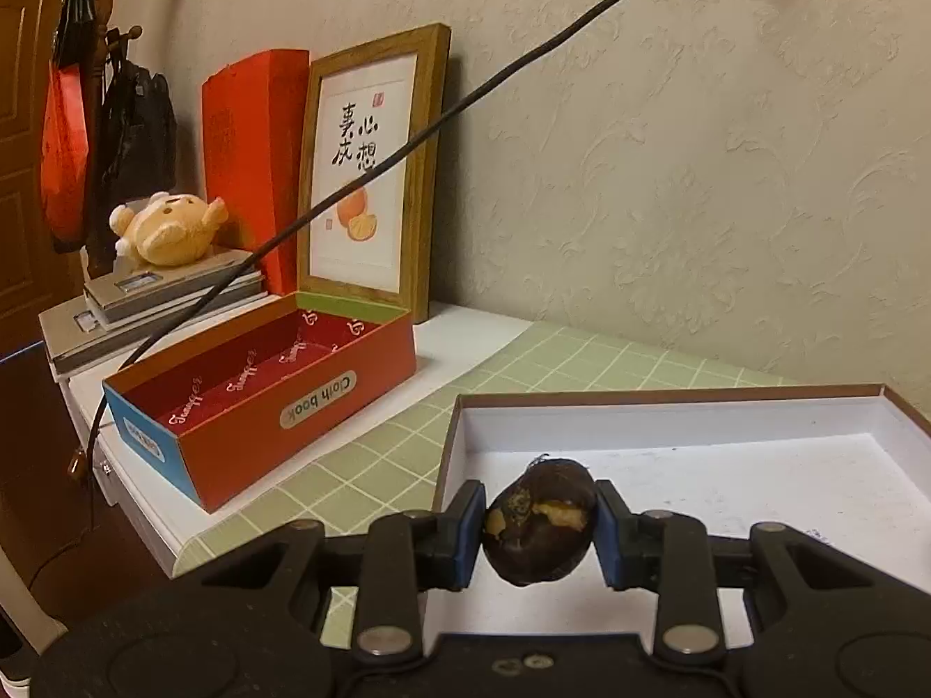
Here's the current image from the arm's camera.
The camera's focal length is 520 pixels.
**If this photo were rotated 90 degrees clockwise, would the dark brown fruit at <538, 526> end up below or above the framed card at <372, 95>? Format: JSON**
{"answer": "below"}

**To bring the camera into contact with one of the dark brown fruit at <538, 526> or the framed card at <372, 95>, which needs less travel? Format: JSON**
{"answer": "the dark brown fruit"}

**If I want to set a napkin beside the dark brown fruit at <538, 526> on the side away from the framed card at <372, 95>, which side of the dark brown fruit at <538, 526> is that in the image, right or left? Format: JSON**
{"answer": "right"}

